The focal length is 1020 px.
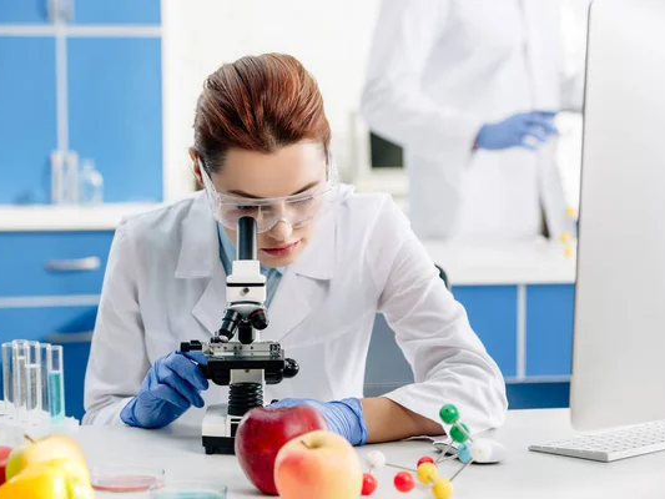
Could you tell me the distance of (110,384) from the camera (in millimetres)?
1816

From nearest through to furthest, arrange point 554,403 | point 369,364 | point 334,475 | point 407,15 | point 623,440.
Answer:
point 334,475 < point 623,440 < point 369,364 < point 554,403 < point 407,15

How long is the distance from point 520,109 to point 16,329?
2060 millimetres

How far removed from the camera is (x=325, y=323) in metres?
1.91

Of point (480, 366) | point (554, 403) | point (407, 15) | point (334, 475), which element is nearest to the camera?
point (334, 475)

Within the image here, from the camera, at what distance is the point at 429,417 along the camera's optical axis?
4.98 ft

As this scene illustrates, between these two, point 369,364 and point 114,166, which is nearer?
point 369,364

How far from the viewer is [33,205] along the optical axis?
13.8 feet

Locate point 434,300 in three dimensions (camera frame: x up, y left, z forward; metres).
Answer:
(-0.09, -0.18, 1.82)

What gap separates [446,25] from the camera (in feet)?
12.2

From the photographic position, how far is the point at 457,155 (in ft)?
12.0

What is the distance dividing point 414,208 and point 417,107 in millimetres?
415

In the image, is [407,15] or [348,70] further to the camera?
[348,70]

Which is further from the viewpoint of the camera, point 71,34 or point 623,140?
point 71,34

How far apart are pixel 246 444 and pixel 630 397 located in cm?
46

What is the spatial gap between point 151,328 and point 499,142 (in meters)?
2.07

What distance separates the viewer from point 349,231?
194 cm

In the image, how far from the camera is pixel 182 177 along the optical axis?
4.67 meters

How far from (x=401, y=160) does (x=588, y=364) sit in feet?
11.5

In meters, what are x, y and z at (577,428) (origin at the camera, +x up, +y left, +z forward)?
(-0.22, -0.29, 1.23)

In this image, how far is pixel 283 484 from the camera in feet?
3.50

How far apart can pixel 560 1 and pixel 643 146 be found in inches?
120

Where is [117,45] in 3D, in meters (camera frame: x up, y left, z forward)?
(0.83, 0.87, 4.13)
